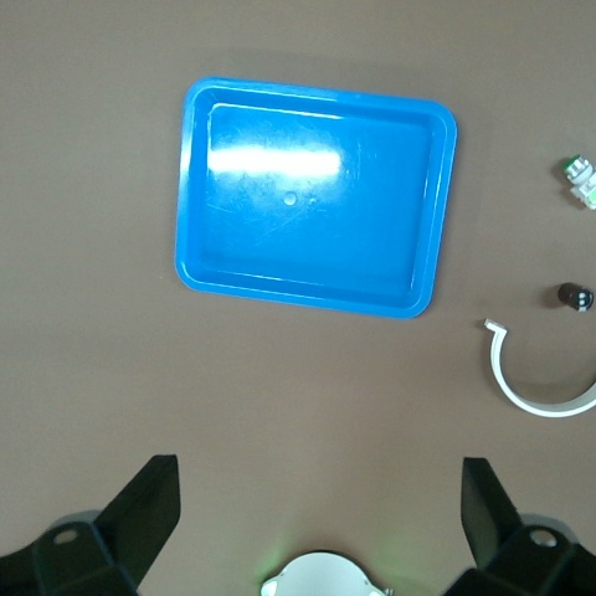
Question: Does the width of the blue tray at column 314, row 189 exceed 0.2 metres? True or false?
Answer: true

